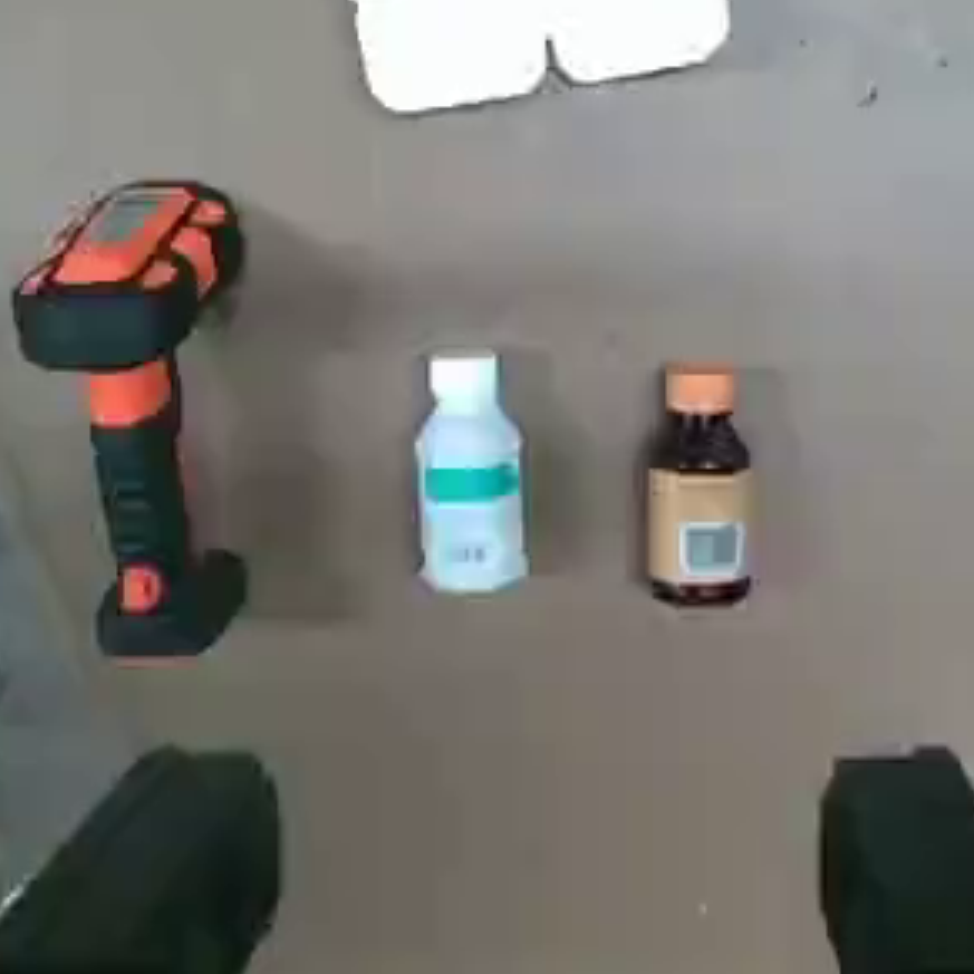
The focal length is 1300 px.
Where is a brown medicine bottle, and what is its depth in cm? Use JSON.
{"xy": [694, 490], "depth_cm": 53.7}
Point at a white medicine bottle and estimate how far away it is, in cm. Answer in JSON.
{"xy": [466, 470], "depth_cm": 53.8}
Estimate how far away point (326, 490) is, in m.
0.586
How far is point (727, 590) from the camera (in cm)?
54.8
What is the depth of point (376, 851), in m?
0.615
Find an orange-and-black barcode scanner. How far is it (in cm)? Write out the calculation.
Pixel: (132, 399)
Endpoints: (126, 185), (130, 657)
Apparent size = √((130 - 126)² + (657 - 185)²) = 472 px
Actual size ≈ 19.6 cm
Depth = focal length × actual size / apparent size = 1300 × 19.6 / 472 = 54.0 cm
